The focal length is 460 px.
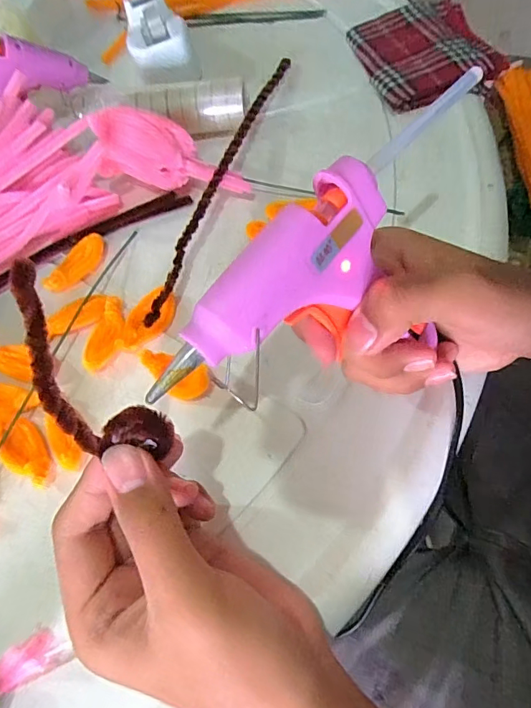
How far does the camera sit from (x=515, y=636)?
311 millimetres

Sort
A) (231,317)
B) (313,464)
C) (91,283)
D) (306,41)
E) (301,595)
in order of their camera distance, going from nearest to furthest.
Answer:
(231,317)
(301,595)
(313,464)
(91,283)
(306,41)

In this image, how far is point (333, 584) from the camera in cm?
23.3

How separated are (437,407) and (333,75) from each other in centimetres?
29.4

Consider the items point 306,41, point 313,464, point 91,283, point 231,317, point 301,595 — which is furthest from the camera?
point 306,41

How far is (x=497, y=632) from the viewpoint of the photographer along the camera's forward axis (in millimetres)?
314

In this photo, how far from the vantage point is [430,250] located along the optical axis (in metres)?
0.210

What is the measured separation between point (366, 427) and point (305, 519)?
63mm

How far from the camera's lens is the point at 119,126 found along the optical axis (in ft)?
1.078

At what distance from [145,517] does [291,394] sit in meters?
0.132

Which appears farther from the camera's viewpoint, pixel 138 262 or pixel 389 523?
pixel 138 262

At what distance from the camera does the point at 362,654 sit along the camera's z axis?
1.028 feet

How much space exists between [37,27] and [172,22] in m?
0.153

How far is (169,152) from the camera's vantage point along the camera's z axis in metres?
0.330

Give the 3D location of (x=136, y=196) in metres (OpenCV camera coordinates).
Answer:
(-0.104, -0.128, 0.369)

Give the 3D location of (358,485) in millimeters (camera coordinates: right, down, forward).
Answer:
(51, 73, 253)

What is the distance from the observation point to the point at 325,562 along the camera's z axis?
23.8cm

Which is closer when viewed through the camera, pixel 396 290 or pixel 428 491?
pixel 396 290

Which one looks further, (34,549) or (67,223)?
(67,223)

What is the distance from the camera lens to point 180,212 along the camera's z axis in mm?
354

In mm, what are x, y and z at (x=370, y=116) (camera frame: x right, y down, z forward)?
(82, -185, 357)

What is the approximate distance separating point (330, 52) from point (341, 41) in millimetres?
15

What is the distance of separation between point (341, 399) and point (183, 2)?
1.475ft
